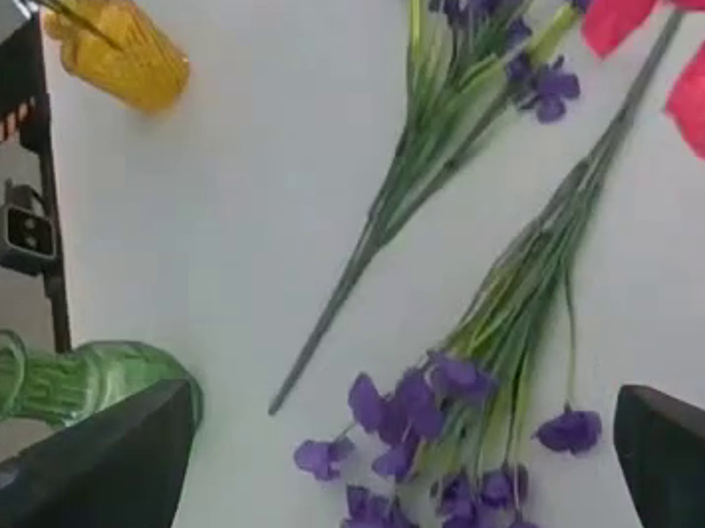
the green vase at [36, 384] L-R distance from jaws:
6.8 inches left
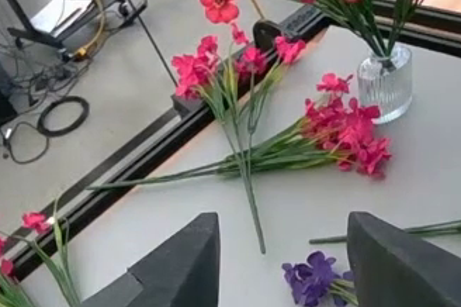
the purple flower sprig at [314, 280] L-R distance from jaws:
2.0 inches right
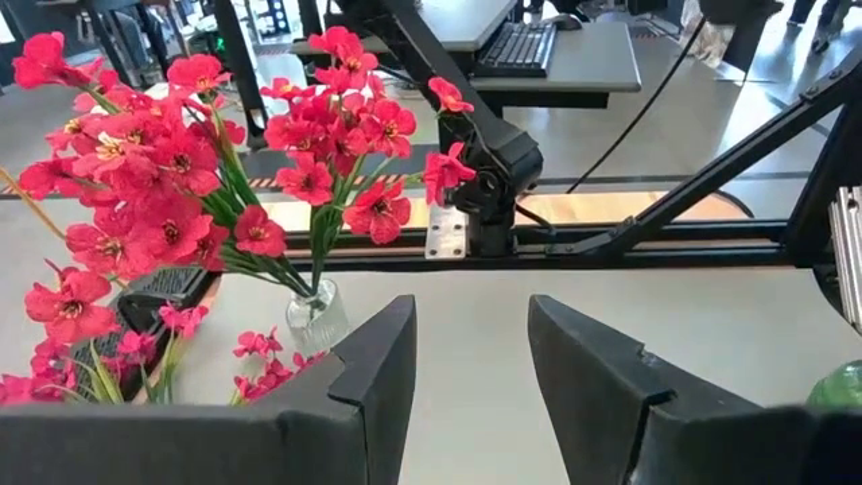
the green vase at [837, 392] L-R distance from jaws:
11.1 inches right
